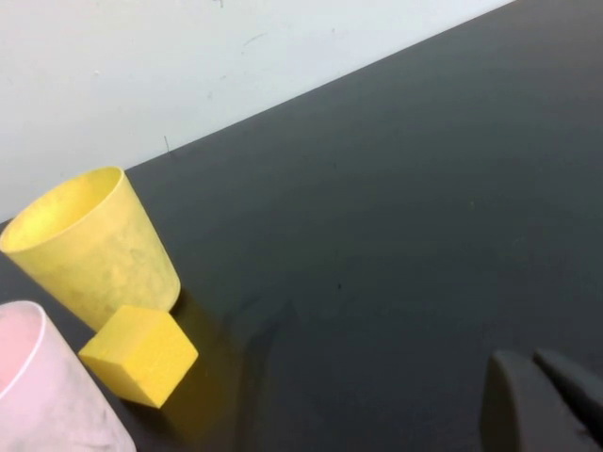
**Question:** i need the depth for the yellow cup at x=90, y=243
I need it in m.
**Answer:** The camera is 0.275 metres from the yellow cup at x=90, y=243.

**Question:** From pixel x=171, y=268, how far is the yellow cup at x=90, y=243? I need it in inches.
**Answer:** Just about 2.3 inches.

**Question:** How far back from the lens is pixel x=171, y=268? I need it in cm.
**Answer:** About 32.6 centimetres from the camera.

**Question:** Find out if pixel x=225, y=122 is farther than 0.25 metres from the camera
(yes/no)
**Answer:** Yes

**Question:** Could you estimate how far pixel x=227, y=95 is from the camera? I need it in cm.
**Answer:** About 51.0 centimetres from the camera.

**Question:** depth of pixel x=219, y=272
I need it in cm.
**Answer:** The depth is 33.2 centimetres.

